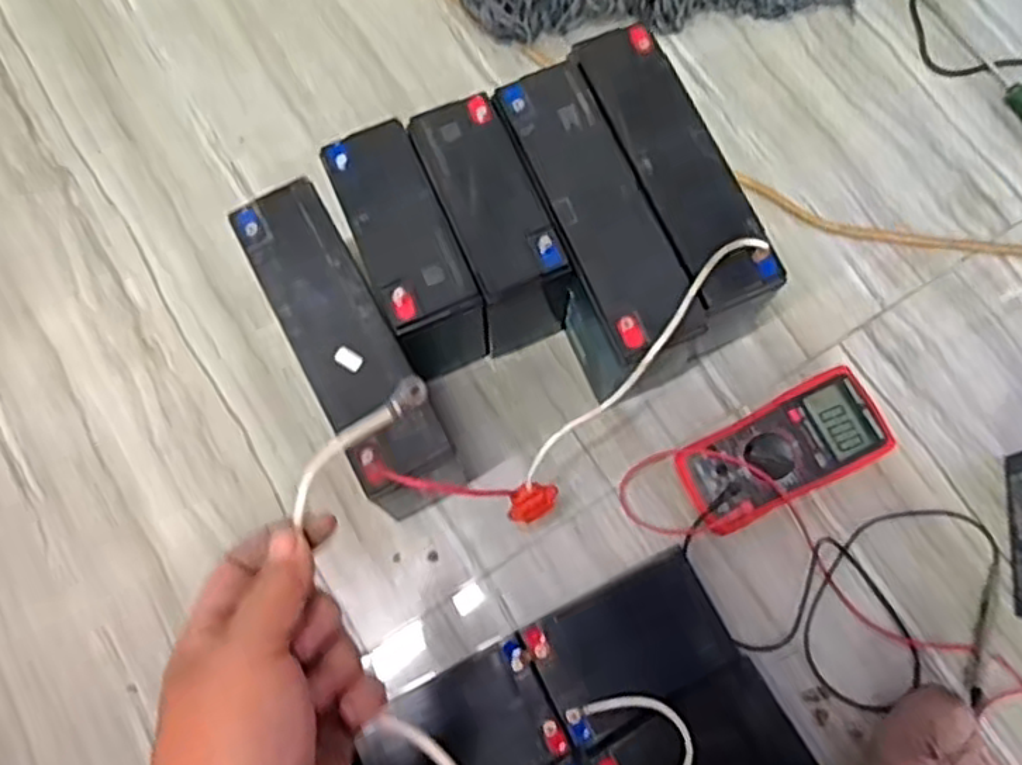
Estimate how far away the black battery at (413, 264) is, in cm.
74.7
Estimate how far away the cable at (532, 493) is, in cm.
66.5
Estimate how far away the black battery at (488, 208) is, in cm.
76.8
